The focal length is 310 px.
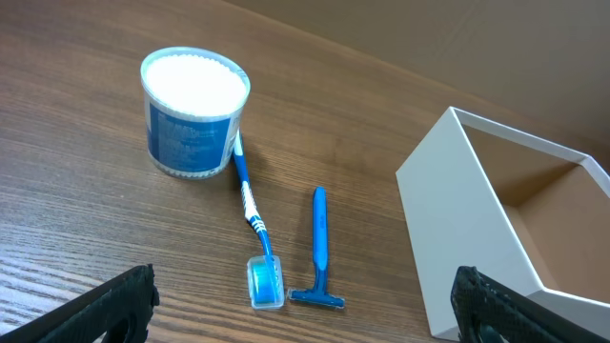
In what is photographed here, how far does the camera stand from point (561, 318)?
6.3 centimetres

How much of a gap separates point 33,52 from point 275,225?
301 millimetres

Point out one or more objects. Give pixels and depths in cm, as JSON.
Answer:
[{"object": "white-lidded blue jar", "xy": [193, 112], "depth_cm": 21.6}, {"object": "blue razor", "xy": [319, 250], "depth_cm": 25.5}, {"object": "blue toothbrush", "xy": [252, 209], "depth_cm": 26.3}]

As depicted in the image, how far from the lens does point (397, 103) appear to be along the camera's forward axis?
1.623ft

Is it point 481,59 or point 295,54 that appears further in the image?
point 481,59

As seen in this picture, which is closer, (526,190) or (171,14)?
(526,190)

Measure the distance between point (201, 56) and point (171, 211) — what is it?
0.422 feet

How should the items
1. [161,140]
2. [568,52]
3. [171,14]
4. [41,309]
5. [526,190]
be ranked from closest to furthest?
[41,309] < [161,140] < [526,190] < [171,14] < [568,52]

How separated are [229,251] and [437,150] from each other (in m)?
0.208

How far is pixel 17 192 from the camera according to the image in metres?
0.215

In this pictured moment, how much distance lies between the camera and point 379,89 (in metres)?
0.506

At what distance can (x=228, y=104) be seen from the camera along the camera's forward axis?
0.233 m

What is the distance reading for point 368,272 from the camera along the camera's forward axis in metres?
0.268

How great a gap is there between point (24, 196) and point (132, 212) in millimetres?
70

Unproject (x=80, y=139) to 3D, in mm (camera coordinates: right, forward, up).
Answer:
(-191, 260, 28)

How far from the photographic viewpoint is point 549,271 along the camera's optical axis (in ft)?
1.136

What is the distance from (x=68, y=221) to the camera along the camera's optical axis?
0.214 metres

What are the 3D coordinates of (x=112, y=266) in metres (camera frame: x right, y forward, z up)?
(-0.129, 0.205, -0.063)
